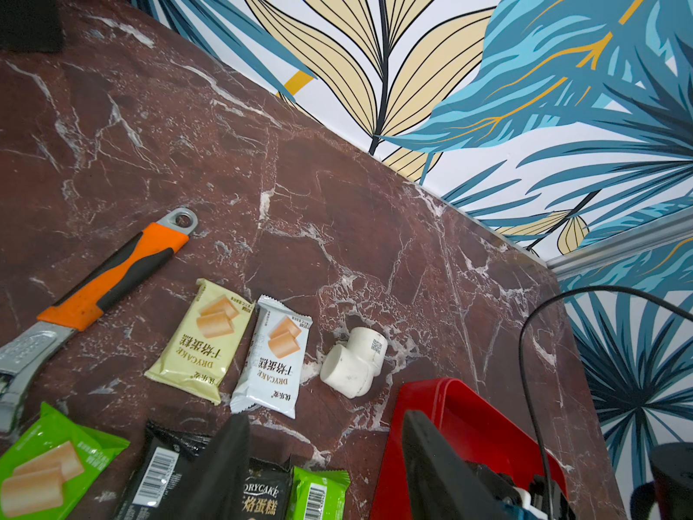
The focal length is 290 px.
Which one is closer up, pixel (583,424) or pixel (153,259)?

pixel (153,259)

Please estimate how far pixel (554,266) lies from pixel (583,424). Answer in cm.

32.1 cm

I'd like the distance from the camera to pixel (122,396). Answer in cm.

18.4 cm

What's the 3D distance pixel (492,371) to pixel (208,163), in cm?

43.7 cm

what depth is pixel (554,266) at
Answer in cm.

70.4 cm

